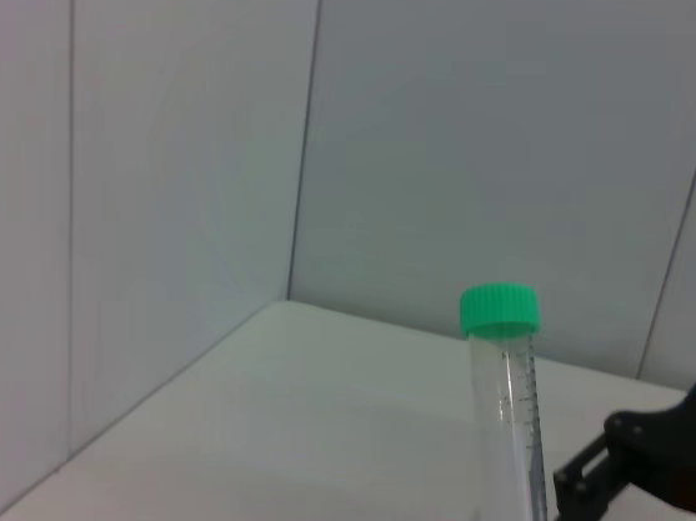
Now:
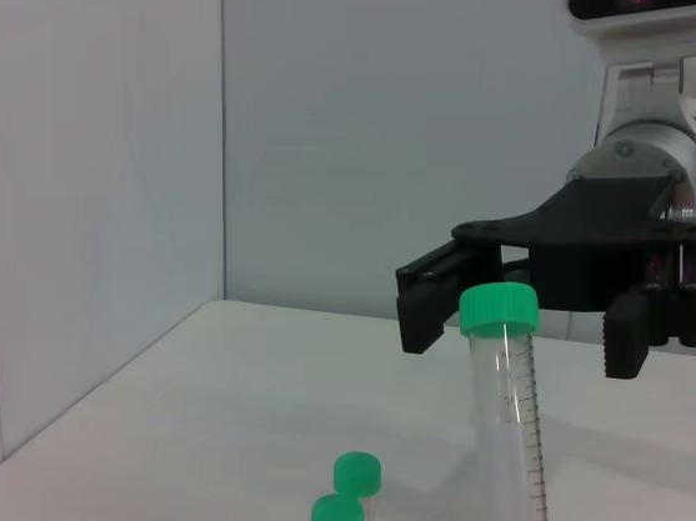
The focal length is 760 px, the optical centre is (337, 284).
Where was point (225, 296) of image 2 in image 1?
[289, 296]
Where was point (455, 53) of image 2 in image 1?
[555, 73]
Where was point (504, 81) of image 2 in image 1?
[604, 107]
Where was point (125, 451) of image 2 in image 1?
[190, 461]
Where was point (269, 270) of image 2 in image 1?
[336, 274]
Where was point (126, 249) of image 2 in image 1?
[204, 250]
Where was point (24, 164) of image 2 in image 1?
[119, 167]
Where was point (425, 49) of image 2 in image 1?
[524, 66]
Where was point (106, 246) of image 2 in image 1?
[186, 248]
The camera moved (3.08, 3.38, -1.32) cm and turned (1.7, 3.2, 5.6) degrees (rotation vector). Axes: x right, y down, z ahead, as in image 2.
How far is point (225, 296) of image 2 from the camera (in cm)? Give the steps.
Match in image 1: (289, 296)
Lens distortion: small
Corrected for the turn = (289, 296) rotated by (-1.7, -3.2, -5.6) degrees = (249, 325)
Parallax in y = 325 − 296 = 29 px
Pixels from centre = 325 − 284 = 41 px
Depth = (focal length × move down − pixels from centre × move ahead) ÷ parallax = (760 × 3.38 − 41 × (-1.32)) ÷ 29 = (2568.8 − (-54.12)) ÷ 29 = 2622.92 ÷ 29 = 90.4 cm
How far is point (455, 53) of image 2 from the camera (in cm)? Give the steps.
Match in image 1: (555, 73)
Lens distortion: small
Corrected for the turn = (555, 73) rotated by (-1.7, -3.2, -5.6) degrees = (488, 82)
Parallax in x = 488 − 455 = 33 px
Pixels from centre = 488 − 337 = 151 px
Depth = (focal length × move right − pixels from centre × move ahead) ÷ parallax = (760 × 3.08 − 151 × (-1.32)) ÷ 33 = (2340.8 − (-199.32)) ÷ 33 = 2540.12 ÷ 33 = 77.0 cm
